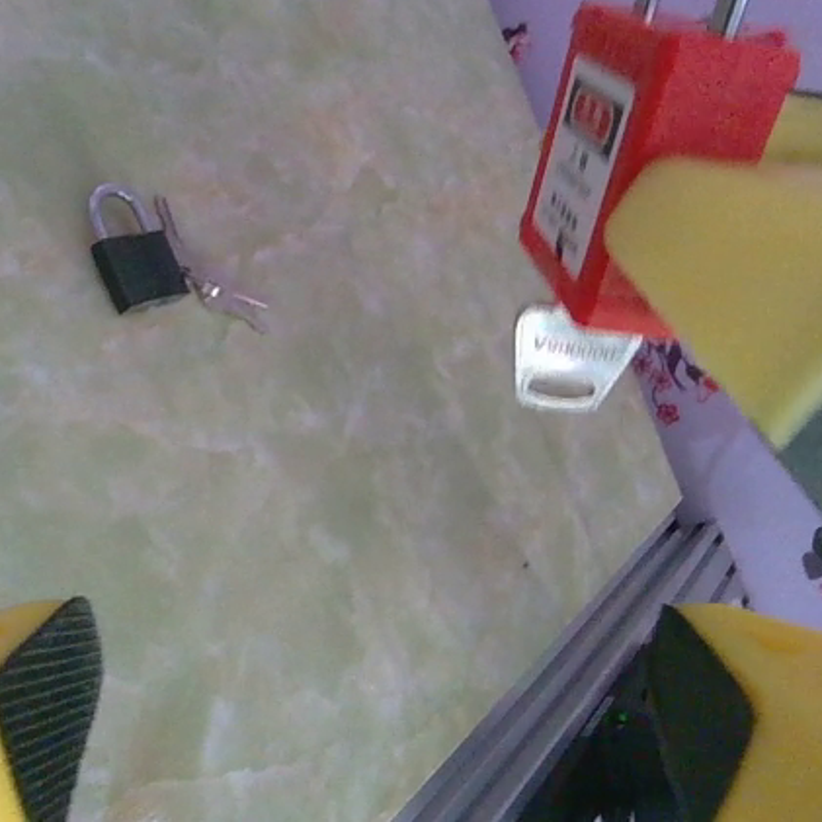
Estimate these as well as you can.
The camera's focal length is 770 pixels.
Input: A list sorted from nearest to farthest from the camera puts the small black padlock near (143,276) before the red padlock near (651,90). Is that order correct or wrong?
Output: wrong
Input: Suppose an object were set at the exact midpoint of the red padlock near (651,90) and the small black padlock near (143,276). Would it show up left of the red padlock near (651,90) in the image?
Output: yes
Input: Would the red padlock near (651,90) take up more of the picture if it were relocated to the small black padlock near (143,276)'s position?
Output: no
